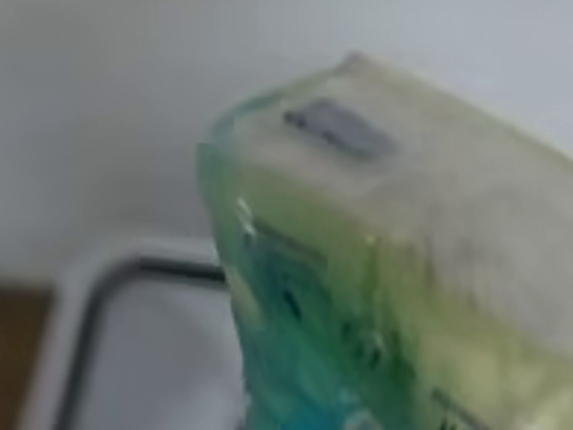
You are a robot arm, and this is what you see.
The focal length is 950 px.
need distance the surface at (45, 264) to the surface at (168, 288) Roughly 12.5 cm.
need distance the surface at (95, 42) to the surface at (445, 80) Roughly 9.7 cm.
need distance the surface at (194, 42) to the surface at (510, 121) Roughly 8.9 cm.
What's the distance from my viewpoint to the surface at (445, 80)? Roughly 25.6 cm.
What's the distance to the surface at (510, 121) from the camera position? Roughly 26.2 cm.
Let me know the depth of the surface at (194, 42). Roughly 26.9 cm.
